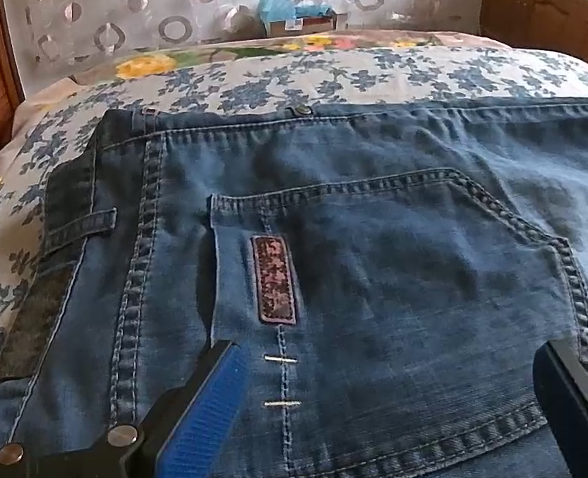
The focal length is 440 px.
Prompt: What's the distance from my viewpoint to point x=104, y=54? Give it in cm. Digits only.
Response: 177.4

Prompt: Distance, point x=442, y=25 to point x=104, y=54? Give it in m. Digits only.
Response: 1.634

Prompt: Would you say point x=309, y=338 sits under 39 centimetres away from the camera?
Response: yes

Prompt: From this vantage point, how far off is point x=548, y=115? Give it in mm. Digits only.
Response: 269

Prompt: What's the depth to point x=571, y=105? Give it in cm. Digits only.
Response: 27.4

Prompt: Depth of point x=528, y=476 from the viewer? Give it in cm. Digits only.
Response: 10.6

